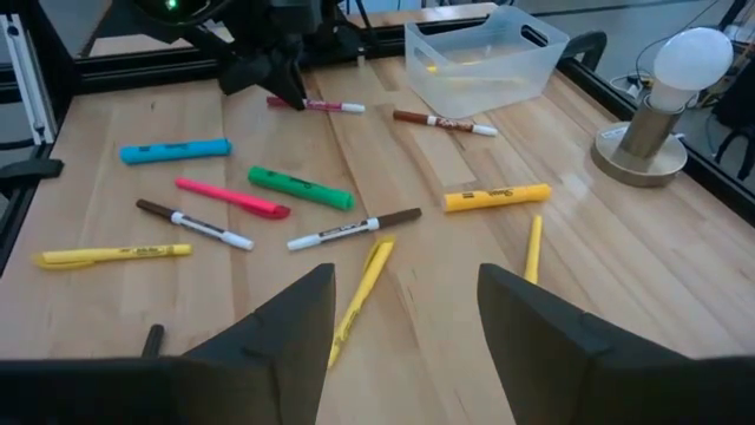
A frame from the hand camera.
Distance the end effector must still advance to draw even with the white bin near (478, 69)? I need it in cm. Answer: About 41.3 cm.
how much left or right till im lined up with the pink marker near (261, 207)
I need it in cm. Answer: 12.4 cm to the left.
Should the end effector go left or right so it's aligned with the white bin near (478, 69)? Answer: Right.
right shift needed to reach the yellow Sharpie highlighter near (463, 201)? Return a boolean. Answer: True
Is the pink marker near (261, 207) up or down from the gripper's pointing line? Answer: Down.
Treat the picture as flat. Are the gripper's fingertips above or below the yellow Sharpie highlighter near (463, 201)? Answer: Below.
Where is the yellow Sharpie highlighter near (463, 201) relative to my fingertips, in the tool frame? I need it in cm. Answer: 8.1 cm to the right, 7.0 cm down and 27.7 cm forward.
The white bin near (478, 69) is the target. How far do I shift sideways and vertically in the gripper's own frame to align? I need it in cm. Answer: 11.9 cm to the right and 5.8 cm up.
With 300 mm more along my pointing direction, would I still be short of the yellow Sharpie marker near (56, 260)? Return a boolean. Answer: False
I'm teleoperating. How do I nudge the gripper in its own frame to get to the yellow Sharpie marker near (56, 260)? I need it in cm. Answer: 29.2 cm to the left, 10.1 cm down and 20.4 cm forward.
